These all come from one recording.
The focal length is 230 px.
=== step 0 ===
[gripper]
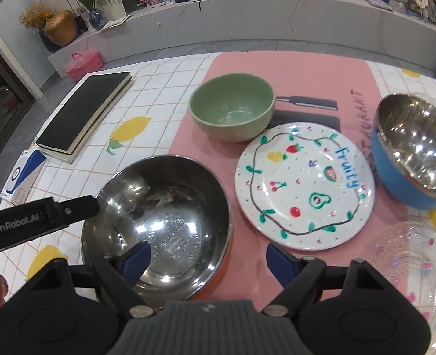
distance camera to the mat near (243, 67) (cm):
36.4
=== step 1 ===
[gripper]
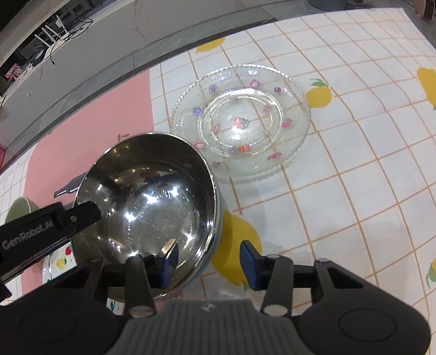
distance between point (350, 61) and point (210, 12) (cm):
112.6
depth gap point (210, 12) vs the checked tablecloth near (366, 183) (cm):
85.9
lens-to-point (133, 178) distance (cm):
17.7
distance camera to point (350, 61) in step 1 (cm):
24.2
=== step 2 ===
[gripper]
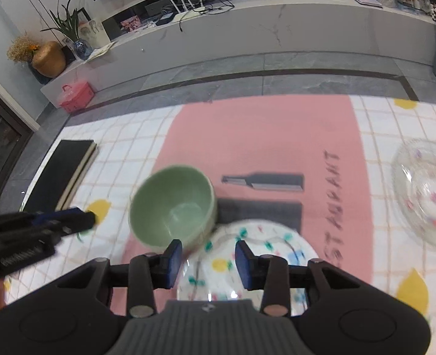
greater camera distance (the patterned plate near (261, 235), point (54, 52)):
point (54, 52)
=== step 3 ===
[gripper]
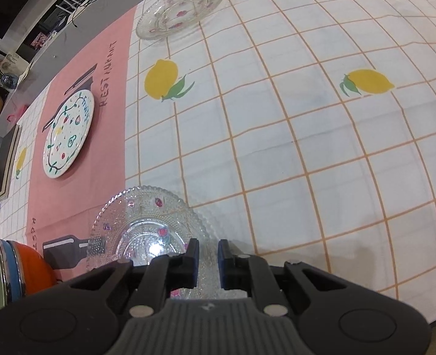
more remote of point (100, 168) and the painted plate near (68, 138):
painted plate near (68, 138)
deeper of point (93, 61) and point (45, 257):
point (93, 61)
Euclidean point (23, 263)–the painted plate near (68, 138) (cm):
19.7
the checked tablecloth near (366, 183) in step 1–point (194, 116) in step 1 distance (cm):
19.6
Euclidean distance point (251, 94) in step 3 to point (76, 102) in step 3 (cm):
29.2
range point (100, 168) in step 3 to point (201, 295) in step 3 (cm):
19.1
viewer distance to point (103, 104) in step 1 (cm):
33.3
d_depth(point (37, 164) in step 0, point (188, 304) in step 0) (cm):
28.8
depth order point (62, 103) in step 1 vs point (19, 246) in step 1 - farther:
point (62, 103) in step 1
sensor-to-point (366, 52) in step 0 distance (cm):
100.1
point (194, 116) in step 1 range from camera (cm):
25.7
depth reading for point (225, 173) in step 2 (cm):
29.1
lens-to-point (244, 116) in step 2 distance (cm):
34.0
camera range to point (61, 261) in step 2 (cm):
29.3
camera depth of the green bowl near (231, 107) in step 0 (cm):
28.3
